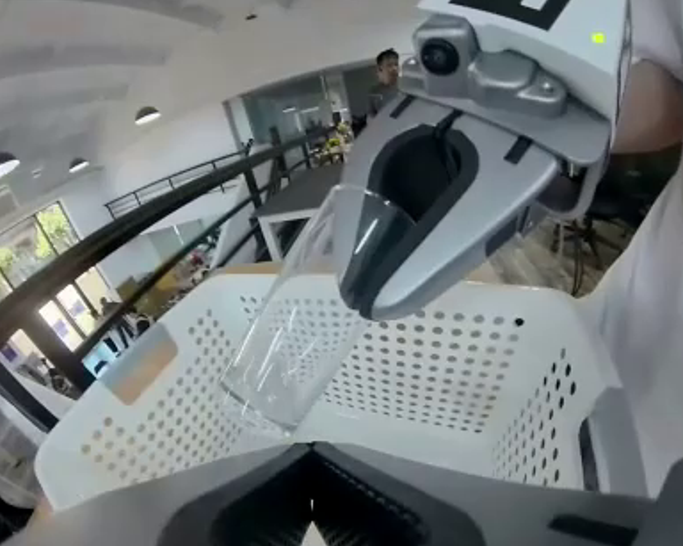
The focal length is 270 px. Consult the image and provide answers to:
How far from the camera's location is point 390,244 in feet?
0.448

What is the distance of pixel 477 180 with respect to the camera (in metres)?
0.117

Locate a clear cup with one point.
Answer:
(285, 347)

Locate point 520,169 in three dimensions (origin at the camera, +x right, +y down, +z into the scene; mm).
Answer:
(80, -48, 111)

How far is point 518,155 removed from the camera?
0.371 ft

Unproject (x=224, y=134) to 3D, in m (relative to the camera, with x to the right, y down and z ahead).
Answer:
(-2.537, -3.229, 5.561)

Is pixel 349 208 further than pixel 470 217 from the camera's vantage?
Yes

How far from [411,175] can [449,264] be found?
0.218 feet

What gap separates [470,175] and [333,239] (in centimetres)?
7.2

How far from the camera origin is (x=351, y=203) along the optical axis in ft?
0.460

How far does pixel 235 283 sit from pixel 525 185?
0.884ft

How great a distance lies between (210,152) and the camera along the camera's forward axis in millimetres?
5729

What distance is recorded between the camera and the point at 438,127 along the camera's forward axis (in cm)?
13.5

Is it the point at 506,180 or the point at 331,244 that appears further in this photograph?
the point at 331,244

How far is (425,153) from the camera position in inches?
5.73

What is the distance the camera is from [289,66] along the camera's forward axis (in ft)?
16.193

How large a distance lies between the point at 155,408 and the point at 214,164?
693.9cm
